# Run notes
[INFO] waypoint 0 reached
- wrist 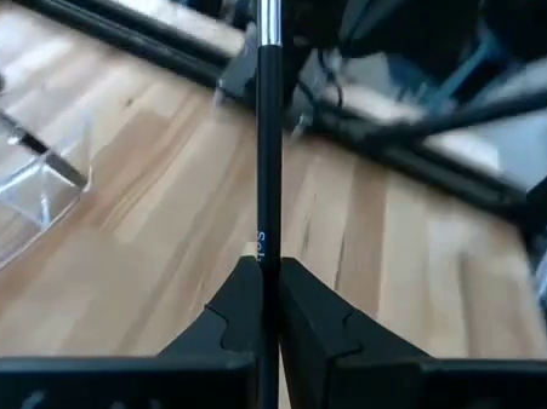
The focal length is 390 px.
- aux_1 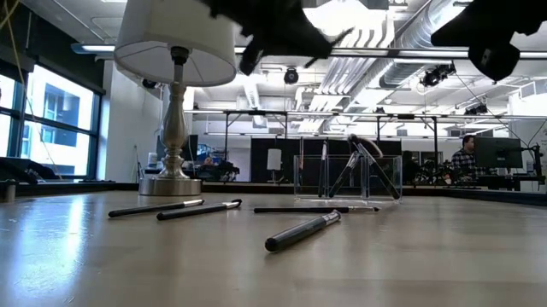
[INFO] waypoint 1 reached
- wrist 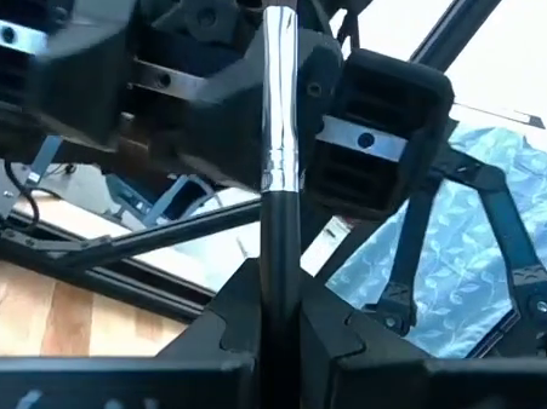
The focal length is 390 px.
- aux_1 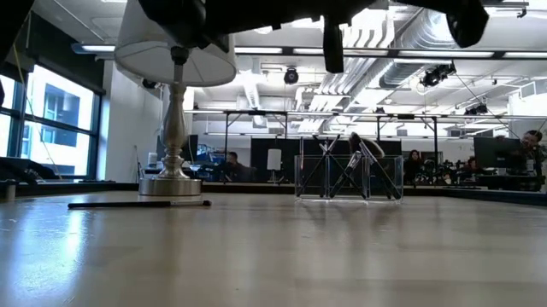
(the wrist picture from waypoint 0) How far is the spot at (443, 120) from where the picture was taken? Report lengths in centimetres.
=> 46.5
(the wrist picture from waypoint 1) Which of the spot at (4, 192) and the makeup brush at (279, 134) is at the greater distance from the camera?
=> spot at (4, 192)
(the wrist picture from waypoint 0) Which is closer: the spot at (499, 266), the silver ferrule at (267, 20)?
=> silver ferrule at (267, 20)
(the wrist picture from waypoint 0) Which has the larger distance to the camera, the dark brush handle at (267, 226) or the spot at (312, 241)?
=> spot at (312, 241)
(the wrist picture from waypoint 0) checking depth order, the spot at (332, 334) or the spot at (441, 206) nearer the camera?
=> spot at (332, 334)
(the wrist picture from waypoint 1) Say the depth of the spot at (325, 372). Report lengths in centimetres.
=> 6.3
